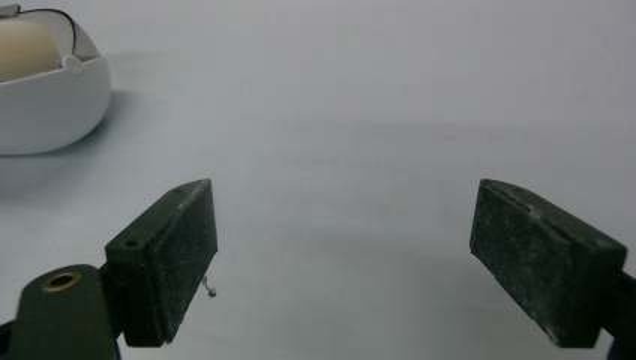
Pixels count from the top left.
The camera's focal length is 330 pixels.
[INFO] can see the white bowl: yes
